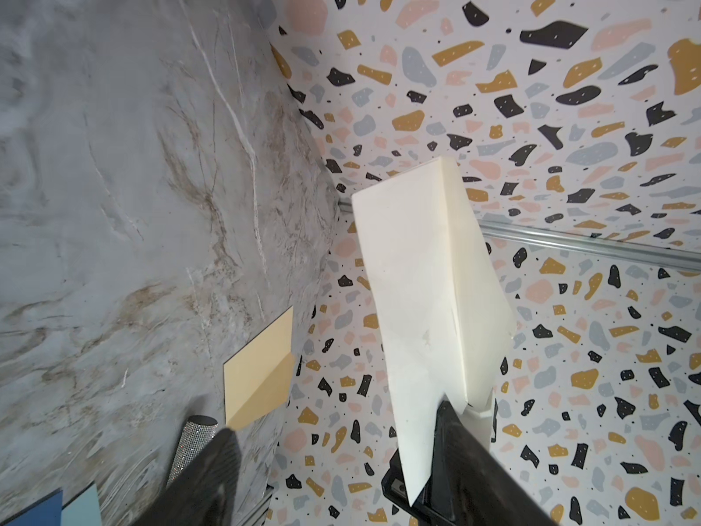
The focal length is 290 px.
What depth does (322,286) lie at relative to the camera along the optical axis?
32.31 inches

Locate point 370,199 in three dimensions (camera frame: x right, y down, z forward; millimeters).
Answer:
(10, -29, 148)

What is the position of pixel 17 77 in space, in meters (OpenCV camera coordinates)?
(-0.202, -0.106, 0.177)

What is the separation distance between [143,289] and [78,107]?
0.487ft

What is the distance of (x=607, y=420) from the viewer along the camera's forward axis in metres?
0.658

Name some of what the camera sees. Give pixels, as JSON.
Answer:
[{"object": "envelope", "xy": [424, 296]}]

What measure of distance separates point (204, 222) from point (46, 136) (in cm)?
15.4

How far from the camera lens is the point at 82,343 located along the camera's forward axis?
0.236 m

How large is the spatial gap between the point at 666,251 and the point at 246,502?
3.476 feet

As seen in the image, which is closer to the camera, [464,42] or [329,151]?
[464,42]

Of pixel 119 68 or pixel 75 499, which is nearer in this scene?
pixel 119 68

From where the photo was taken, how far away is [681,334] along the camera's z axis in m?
0.673

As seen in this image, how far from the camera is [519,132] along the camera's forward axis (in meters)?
0.465

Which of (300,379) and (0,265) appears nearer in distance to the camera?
(0,265)

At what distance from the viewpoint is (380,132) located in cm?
54.5

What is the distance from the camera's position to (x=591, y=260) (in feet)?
2.417

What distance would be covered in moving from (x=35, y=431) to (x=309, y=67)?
0.490 meters

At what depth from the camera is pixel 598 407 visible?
666 mm
